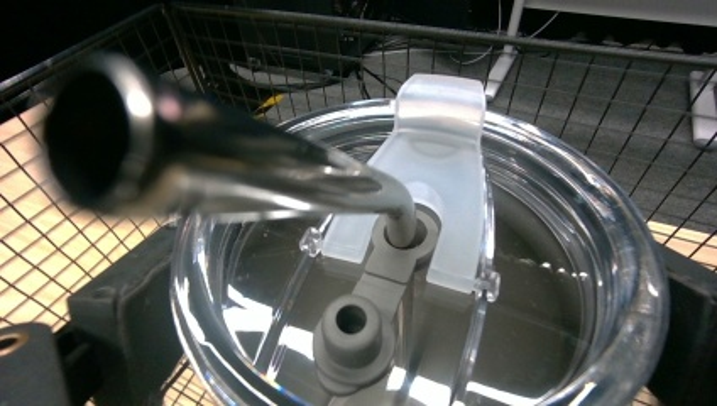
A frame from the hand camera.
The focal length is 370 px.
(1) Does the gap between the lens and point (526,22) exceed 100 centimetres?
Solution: Yep.
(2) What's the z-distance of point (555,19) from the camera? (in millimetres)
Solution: About 1681 millimetres.
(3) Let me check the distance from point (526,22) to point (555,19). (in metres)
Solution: That's roughly 0.144 metres.
